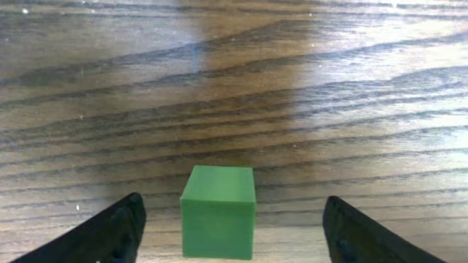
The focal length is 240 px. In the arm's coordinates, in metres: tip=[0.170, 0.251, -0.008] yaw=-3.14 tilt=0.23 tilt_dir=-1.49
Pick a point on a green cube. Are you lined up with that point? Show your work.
Green cube: pixel (218, 210)
Going straight down, the gripper lands at: (233, 207)
Error right in the picture ≈ -0.005 m
Error up in the picture ≈ 0.010 m
Picture right, in the arm's axes = (cos(yaw), sin(yaw)) = (cos(-3.14), sin(-3.14)) = (-1.000, -0.002)
Picture up, in the arm's axes = (-sin(yaw), cos(yaw)) = (0.002, -1.000)
Move = error right · picture right + error up · picture up = -0.005 · (-1.000, -0.002) + 0.010 · (0.002, -1.000) = (0.005, -0.010) m
Goal = tip + move = (0.170, 0.251) + (0.005, -0.010) = (0.175, 0.241) m
Length of the move = √(0.005² + (-0.010)²) = 0.011 m
Lined up (within 0.02 m)? 0.011 < 0.02, so yes
